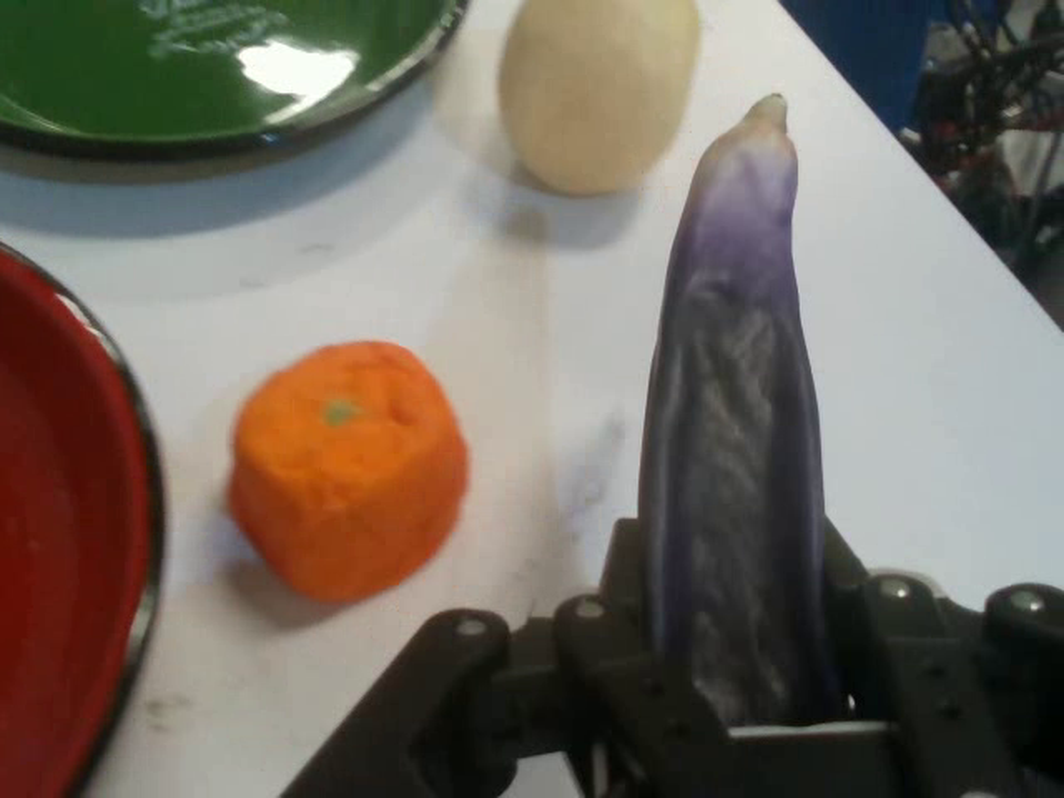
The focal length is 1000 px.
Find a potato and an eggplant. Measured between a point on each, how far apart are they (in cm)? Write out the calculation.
Potato: pixel (597, 83), depth ≈ 31.8 cm
Eggplant: pixel (732, 484), depth ≈ 16.5 cm
Gap across the image ≈ 11.4 cm
Depth gap = 31.8 − 16.5 = 15.3 cm
Distance = √(gap across the image² + depth gap²) = √(11.4² + 15.3²) = 19.1 cm
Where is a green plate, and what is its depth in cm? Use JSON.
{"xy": [218, 83], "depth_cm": 37.5}
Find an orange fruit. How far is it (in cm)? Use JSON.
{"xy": [349, 466], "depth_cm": 24.3}
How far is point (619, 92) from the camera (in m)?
0.319
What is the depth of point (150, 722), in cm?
25.0
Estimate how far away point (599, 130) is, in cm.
33.1
